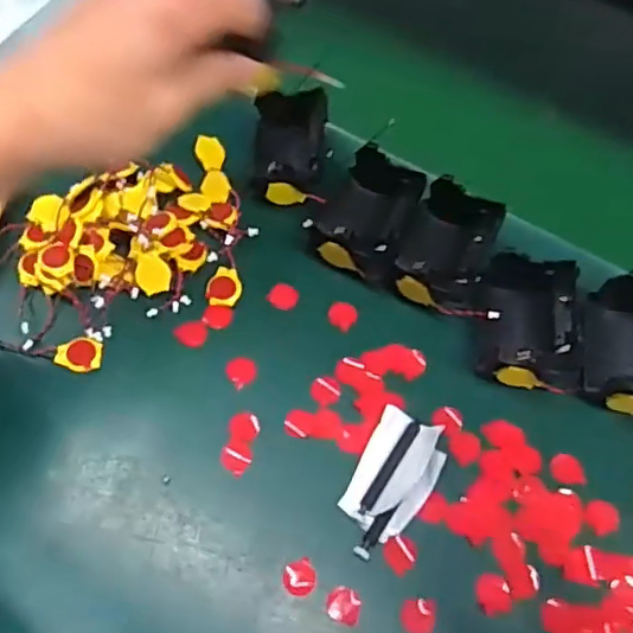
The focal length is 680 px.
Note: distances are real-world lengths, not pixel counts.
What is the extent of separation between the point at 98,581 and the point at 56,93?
221 millimetres

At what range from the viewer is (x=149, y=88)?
0.918ft

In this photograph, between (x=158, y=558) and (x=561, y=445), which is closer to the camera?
(x=158, y=558)

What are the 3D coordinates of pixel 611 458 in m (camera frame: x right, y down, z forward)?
(0.156, 0.075, 0.373)

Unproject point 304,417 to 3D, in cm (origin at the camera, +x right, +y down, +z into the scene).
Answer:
(-0.7, 5.5, 37.1)

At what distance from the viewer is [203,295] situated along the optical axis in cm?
39.6

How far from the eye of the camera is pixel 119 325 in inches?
14.97

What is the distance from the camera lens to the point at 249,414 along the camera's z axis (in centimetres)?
36.4

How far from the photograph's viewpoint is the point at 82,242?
0.390 metres

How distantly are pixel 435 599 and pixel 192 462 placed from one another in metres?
0.136

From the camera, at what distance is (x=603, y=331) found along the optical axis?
392 mm

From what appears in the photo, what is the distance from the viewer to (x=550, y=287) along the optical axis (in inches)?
15.65

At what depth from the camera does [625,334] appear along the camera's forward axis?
0.390m

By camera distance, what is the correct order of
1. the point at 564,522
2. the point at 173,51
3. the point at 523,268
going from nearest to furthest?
the point at 173,51
the point at 564,522
the point at 523,268

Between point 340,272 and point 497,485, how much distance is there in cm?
14.8

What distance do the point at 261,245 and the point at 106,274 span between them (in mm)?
93

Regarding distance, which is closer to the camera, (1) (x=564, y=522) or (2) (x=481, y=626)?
(2) (x=481, y=626)

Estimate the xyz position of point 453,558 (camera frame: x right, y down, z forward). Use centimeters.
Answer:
(6.7, 11.9, 34.2)

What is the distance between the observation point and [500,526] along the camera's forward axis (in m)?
0.351

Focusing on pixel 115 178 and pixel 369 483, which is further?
pixel 115 178

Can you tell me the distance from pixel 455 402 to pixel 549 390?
0.053m

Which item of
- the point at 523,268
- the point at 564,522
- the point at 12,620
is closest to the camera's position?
the point at 12,620

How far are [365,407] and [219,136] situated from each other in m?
0.204
